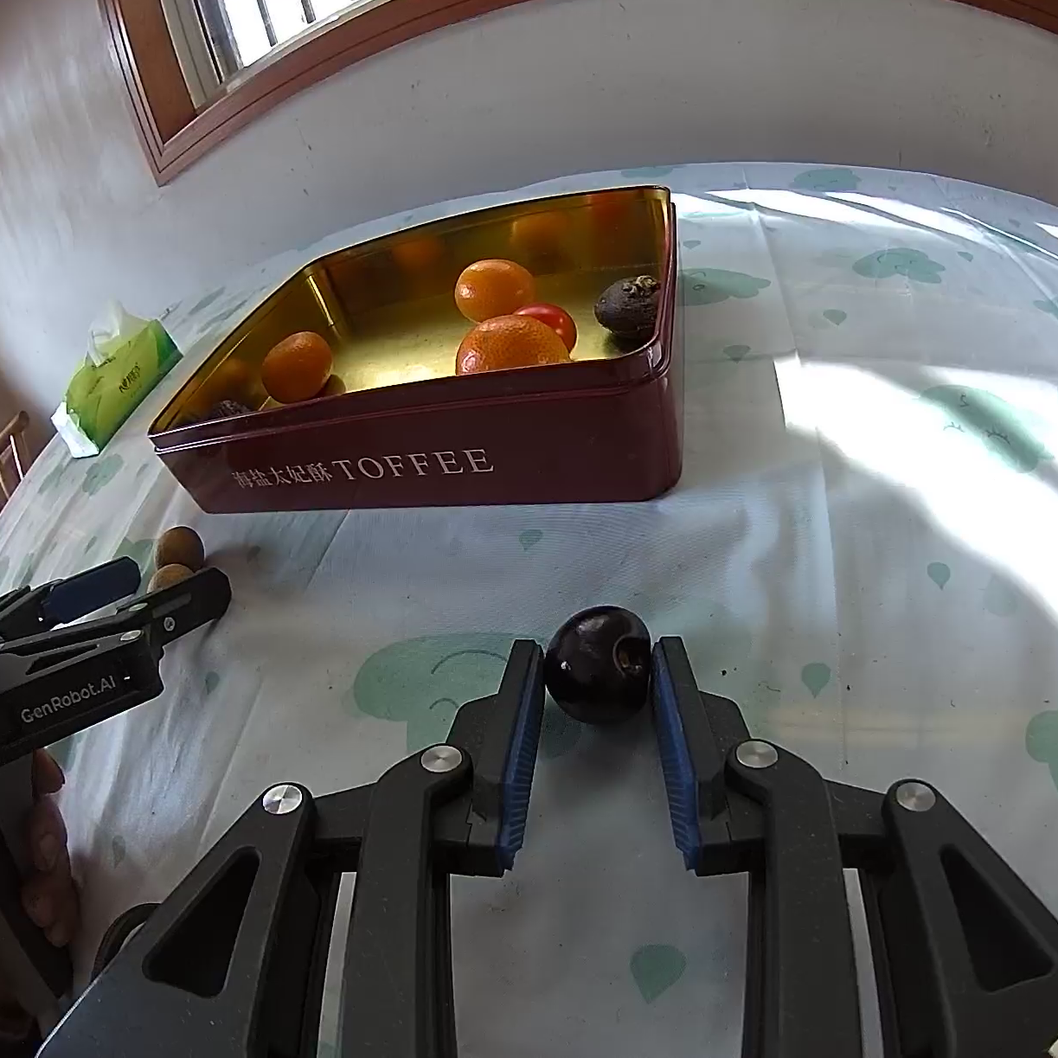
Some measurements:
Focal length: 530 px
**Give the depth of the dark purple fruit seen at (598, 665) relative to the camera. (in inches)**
4.3 inches, roughly.

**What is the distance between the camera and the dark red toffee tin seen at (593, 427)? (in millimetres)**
It's roughly 145 millimetres from the lens.

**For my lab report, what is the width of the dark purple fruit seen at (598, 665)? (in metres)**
It's about 0.024 metres across.

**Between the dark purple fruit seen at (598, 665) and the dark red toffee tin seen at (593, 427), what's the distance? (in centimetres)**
About 6.6 centimetres, straight-line.

